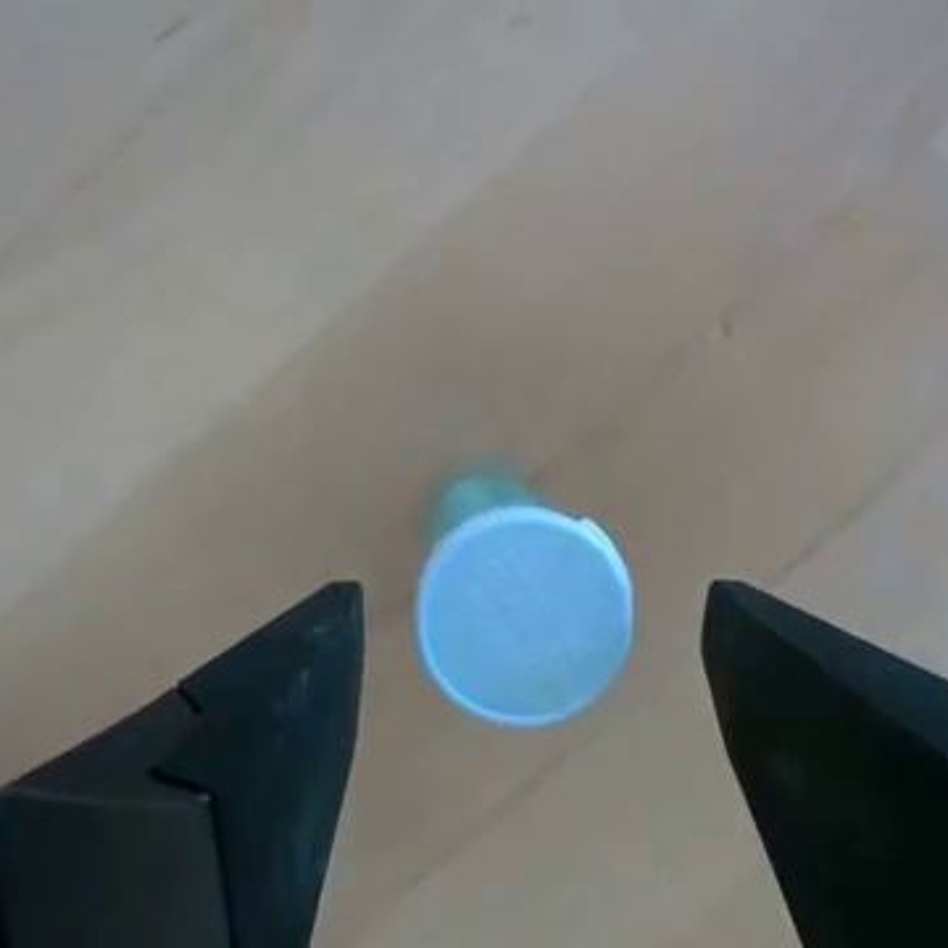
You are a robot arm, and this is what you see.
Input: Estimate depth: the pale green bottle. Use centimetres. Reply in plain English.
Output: That's 10.3 cm.
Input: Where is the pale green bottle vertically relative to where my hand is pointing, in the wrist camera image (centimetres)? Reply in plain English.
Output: A correction of 0.5 cm up.
